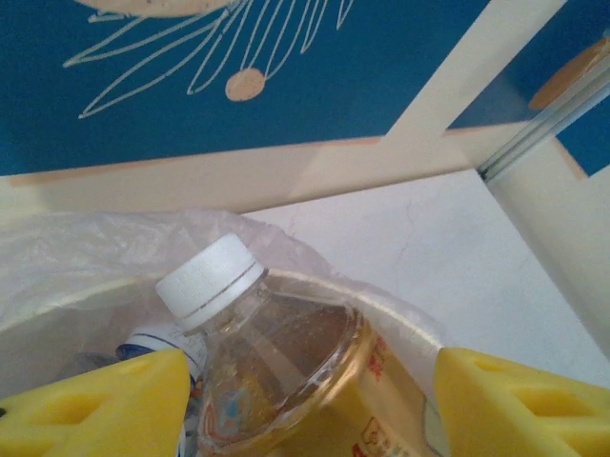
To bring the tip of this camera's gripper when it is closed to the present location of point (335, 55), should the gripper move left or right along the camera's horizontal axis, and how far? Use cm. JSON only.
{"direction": "right", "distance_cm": 2.5}

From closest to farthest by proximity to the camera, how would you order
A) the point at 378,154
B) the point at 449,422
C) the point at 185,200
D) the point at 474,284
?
the point at 449,422 → the point at 185,200 → the point at 378,154 → the point at 474,284

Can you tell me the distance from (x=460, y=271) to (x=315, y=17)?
468 millimetres

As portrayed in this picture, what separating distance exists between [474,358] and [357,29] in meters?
0.305

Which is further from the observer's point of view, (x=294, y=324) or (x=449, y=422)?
(x=294, y=324)

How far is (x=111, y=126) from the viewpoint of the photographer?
0.296 metres

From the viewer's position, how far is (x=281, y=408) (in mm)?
96

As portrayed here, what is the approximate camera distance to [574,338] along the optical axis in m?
0.630

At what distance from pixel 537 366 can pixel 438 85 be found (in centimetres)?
44.8

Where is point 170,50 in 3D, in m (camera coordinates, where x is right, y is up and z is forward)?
(-0.095, 0.124, 0.260)

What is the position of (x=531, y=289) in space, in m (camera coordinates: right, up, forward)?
(0.396, -0.109, 0.652)

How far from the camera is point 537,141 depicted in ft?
2.353

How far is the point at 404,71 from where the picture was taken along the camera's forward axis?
15.59 inches

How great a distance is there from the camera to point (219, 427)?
0.103 meters

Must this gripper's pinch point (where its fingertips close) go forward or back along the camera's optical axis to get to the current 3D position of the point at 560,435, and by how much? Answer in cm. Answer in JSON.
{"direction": "back", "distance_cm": 3.8}

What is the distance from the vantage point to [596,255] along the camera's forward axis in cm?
68.1

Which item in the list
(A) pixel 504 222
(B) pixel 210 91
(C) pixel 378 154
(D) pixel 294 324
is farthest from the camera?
(A) pixel 504 222

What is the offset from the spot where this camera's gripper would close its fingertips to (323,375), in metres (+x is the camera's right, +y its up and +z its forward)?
(0.003, -0.004, 0.005)

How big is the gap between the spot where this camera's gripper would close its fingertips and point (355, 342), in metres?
0.018

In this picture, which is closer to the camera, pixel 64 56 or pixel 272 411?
pixel 272 411

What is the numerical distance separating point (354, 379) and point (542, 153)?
79.1cm

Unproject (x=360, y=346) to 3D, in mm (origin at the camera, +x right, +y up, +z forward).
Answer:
(16, -34, 107)

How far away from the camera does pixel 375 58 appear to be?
358mm

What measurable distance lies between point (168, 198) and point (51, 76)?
0.191 metres

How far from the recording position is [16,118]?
25.6 cm

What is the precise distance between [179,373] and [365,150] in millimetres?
464

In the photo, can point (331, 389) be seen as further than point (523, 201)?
No
